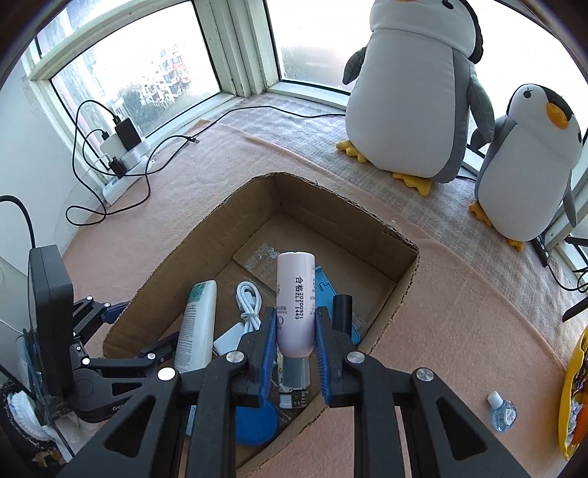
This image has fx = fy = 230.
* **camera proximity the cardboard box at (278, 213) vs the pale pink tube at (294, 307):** pale pink tube
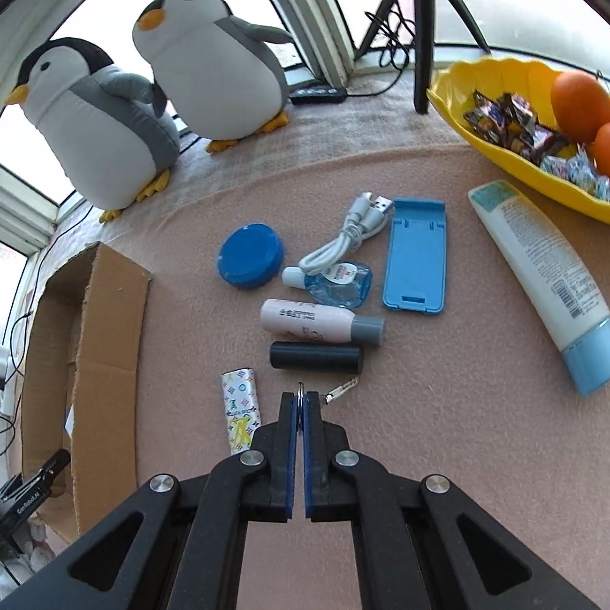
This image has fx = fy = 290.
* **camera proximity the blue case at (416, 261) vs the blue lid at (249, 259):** blue case
